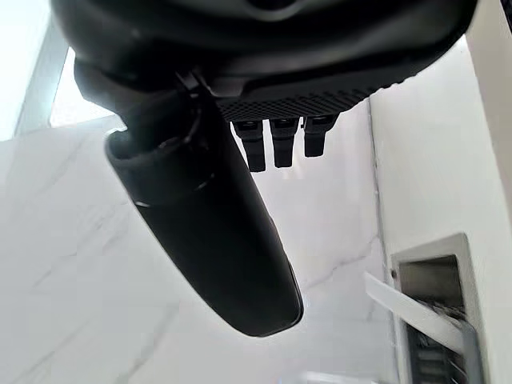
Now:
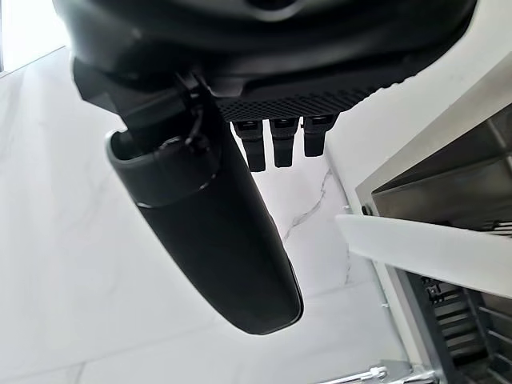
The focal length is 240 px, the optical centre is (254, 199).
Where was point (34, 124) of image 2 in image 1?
hidden
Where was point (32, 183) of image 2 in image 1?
hidden
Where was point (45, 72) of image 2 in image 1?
hidden
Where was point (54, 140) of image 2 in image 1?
hidden
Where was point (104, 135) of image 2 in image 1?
hidden
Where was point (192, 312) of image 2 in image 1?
hidden
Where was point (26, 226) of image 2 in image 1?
hidden
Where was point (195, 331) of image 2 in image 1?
hidden
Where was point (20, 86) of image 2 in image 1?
hidden
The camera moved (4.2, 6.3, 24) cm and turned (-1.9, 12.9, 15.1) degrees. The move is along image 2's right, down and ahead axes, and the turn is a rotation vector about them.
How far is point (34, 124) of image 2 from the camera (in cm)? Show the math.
Match in image 1: hidden, so can't triangulate
Depth by eye ≈ 68.2 cm
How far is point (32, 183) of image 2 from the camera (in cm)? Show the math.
Match in image 1: hidden, so can't triangulate
Depth by eye ≈ 64.8 cm
